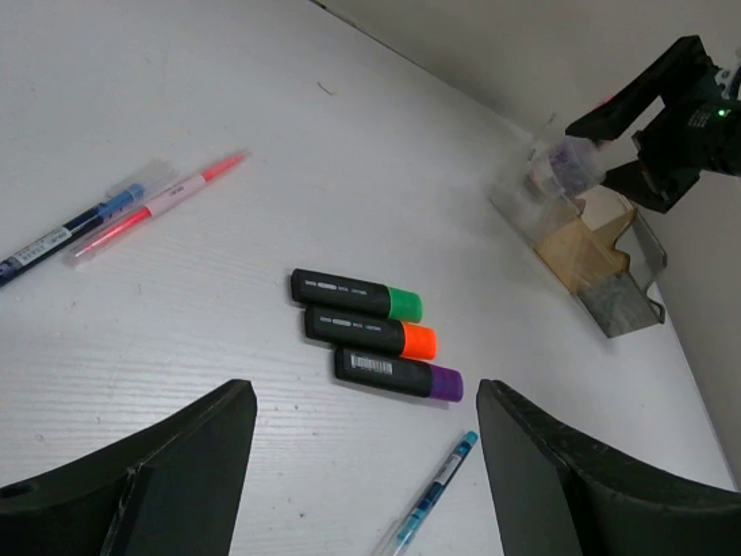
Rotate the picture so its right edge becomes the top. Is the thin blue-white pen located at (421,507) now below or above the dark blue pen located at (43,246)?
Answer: above
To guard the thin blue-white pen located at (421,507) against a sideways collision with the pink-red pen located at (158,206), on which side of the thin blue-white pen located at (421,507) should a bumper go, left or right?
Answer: left
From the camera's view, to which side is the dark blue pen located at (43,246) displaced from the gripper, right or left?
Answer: left
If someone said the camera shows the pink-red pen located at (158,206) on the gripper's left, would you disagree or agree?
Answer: agree
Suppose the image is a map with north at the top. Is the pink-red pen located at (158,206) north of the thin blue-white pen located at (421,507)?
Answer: yes
